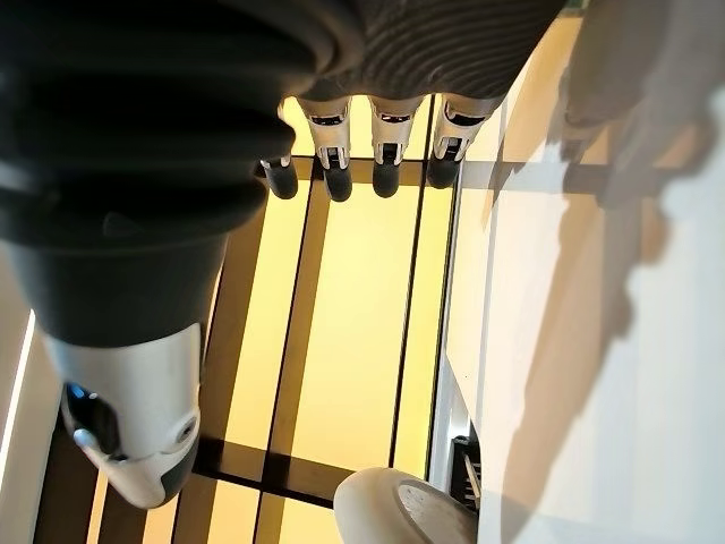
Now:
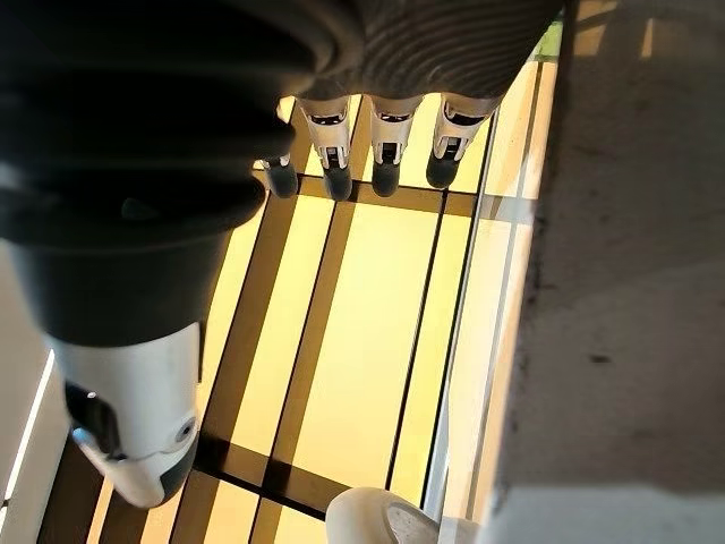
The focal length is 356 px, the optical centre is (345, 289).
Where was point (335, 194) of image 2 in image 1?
on the gripper
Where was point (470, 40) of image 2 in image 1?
on the gripper
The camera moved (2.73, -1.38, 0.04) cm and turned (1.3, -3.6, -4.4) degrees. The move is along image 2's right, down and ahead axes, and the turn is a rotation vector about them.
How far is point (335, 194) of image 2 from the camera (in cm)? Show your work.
Same point in image 1: it moves with the camera, so can't triangulate
Depth by eye ≈ 18.5 cm
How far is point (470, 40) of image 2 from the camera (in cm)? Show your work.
Same point in image 1: it moves with the camera, so can't triangulate
Depth by eye ≈ 7.0 cm
